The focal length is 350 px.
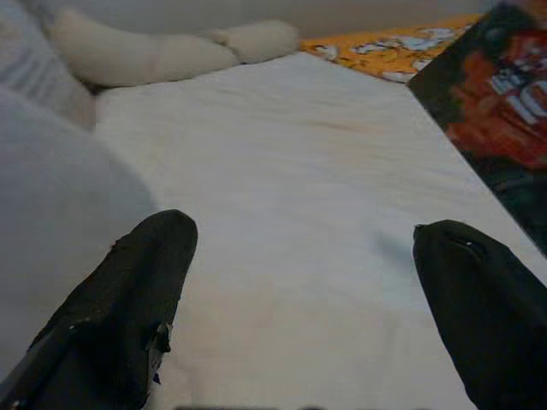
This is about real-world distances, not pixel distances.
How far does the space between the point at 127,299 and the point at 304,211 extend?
41.9cm

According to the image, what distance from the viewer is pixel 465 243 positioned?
8.0 centimetres

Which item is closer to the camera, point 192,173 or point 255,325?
point 255,325

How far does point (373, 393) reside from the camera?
279mm

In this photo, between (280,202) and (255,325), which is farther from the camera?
(280,202)

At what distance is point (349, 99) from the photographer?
814mm

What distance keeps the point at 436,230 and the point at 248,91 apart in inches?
34.08

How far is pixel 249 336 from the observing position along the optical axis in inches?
12.87

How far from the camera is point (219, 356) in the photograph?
311 mm

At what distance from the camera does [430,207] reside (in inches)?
18.42

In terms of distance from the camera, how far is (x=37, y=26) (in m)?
0.830

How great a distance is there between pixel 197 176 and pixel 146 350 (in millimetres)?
525

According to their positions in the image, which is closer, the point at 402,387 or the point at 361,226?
the point at 402,387

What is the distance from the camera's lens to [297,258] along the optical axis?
405 mm

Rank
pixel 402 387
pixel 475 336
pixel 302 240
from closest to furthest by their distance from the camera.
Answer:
1. pixel 475 336
2. pixel 402 387
3. pixel 302 240

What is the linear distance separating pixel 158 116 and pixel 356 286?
0.642 metres

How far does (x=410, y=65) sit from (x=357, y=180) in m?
0.575

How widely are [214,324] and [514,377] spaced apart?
0.308 meters

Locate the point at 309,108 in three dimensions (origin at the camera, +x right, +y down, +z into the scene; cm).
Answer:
(7.2, -21.8, 79.1)

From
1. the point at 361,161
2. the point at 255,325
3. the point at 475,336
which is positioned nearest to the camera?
the point at 475,336

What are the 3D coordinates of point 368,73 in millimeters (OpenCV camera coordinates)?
(244, -353, 938)

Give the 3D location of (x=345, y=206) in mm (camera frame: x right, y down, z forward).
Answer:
(93, 3, 481)

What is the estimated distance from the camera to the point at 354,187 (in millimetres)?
518
